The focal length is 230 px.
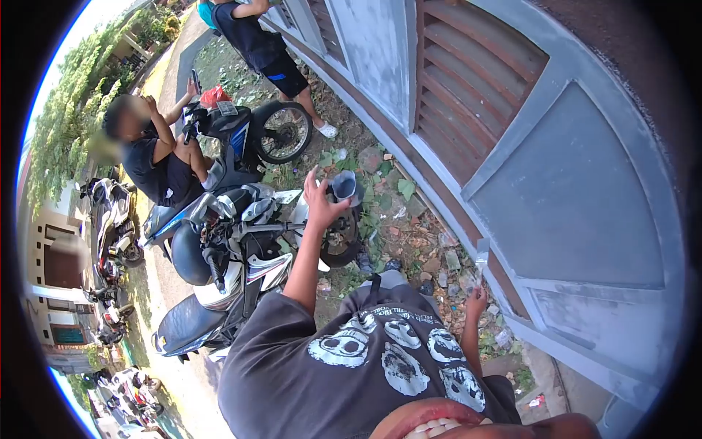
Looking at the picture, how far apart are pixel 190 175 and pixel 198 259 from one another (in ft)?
2.773

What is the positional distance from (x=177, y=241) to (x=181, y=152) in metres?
0.646

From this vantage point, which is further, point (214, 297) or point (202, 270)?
point (214, 297)

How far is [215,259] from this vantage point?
1.974 ft

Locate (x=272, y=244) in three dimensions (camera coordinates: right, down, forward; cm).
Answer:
(-46.5, 14.0, 110.8)

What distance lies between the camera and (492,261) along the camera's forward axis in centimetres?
100.8

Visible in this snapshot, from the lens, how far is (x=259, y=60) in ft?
3.298

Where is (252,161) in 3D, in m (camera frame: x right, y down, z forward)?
(-0.792, -0.406, 1.472)

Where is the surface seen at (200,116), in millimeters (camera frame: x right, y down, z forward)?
(-944, -597, 976)

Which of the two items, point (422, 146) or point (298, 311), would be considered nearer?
point (298, 311)

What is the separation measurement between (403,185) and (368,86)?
2.215ft

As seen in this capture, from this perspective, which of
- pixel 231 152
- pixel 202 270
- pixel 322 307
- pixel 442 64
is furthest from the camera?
pixel 322 307

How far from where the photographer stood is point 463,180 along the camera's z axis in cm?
89.9

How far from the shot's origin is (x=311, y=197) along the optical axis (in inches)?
22.61

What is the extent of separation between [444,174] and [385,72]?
1.783ft

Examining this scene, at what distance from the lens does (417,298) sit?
0.588 meters

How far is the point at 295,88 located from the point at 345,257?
1.187 m

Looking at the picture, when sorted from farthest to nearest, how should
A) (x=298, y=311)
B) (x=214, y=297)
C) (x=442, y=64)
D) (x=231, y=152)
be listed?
(x=231, y=152), (x=214, y=297), (x=442, y=64), (x=298, y=311)

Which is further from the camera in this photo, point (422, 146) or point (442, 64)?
point (422, 146)

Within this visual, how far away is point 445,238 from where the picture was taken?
1396 millimetres

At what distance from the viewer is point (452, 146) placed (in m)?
0.807

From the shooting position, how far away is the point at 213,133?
109.5cm

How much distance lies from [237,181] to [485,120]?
158.4 centimetres
